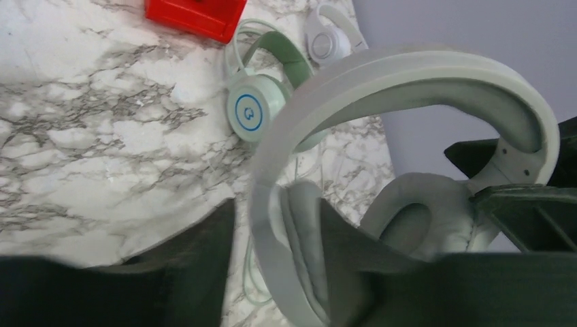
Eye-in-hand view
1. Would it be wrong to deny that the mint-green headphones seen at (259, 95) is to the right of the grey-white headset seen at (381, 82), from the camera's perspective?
no
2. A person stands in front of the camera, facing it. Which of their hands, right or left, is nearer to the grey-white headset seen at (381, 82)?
left
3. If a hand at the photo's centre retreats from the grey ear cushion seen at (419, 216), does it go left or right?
left
